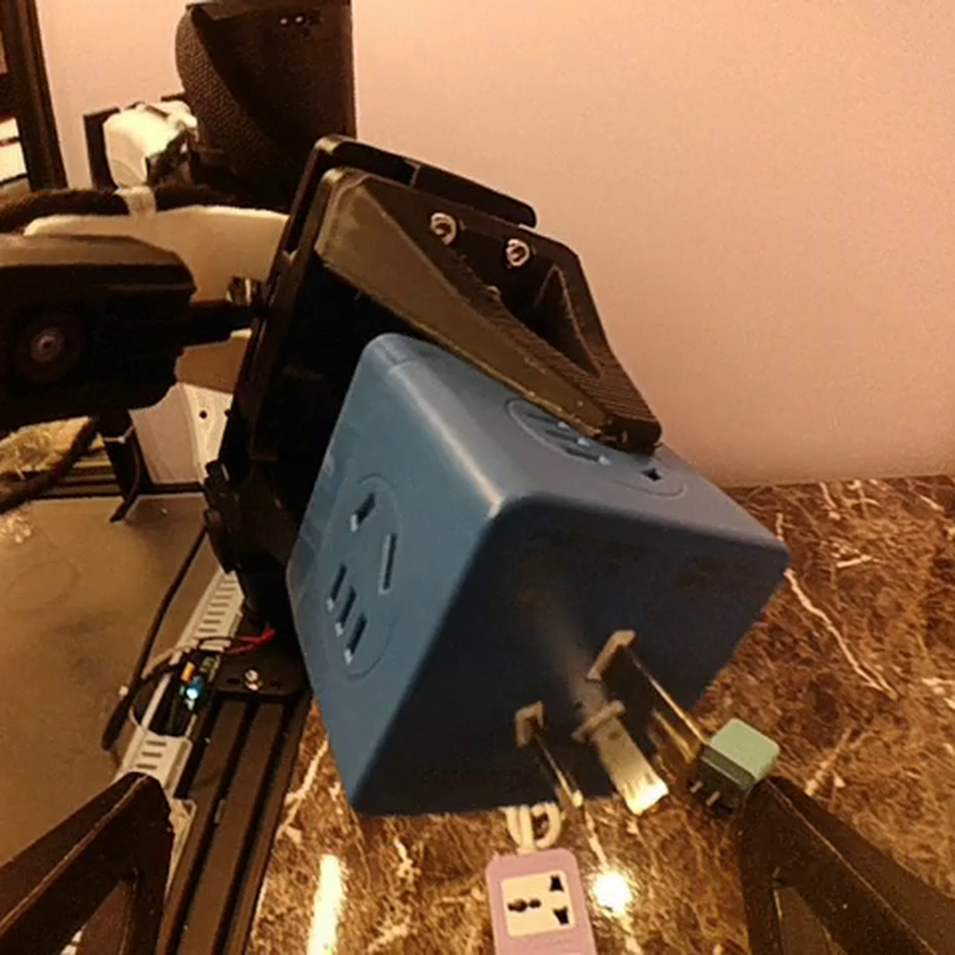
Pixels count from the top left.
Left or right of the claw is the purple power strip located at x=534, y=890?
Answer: Easy: right.
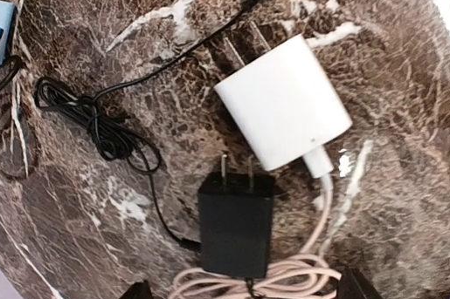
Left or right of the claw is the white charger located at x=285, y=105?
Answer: Easy: right.
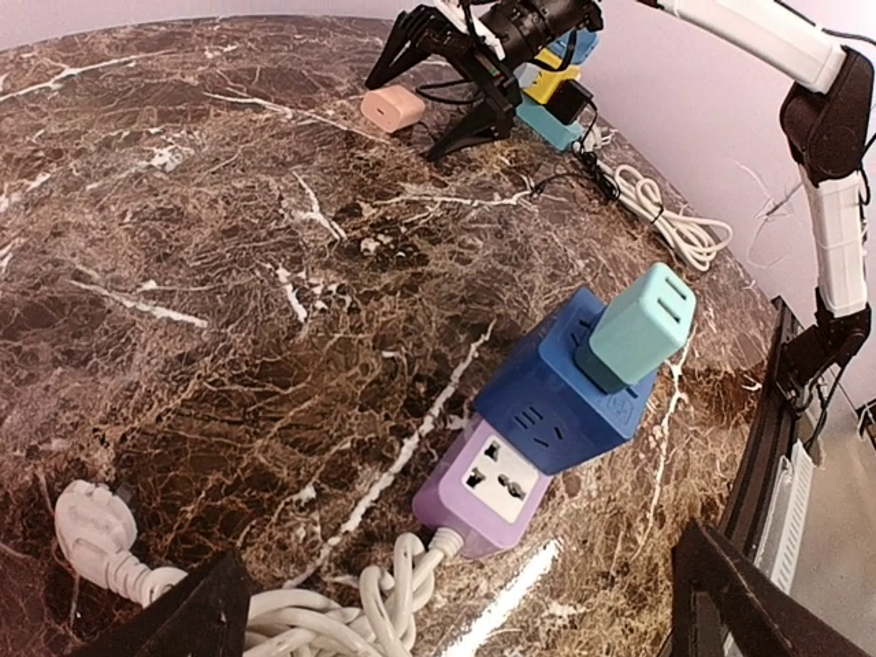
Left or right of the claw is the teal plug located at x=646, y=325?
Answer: Easy: right.
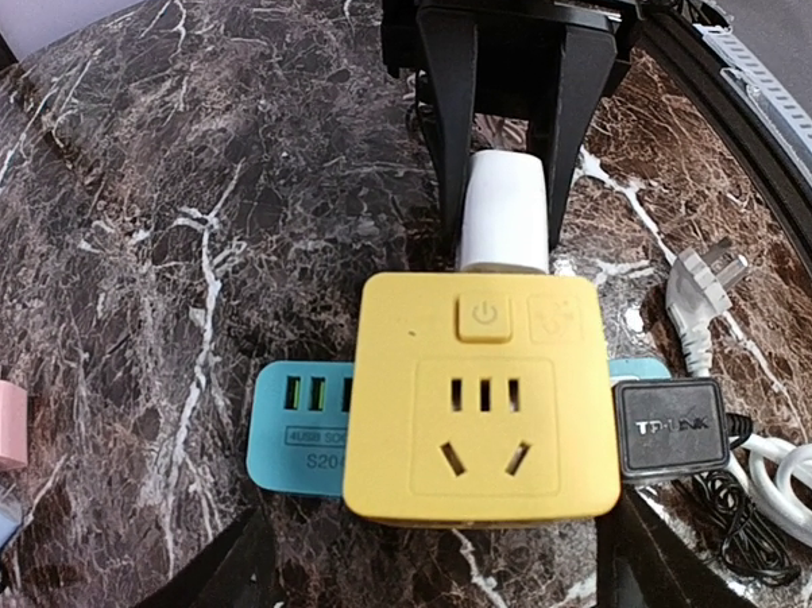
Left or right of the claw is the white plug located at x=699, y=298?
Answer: Easy: right.
